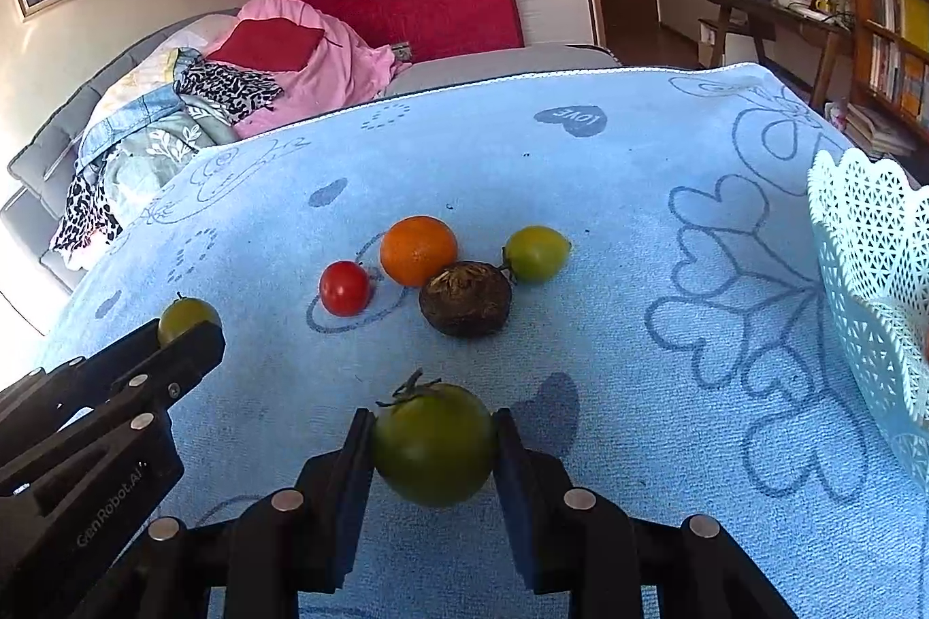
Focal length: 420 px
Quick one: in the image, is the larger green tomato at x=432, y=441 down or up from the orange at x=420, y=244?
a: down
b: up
a
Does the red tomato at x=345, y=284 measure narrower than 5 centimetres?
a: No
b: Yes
b
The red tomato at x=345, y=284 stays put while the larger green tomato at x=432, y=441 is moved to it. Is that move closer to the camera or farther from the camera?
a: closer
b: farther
b
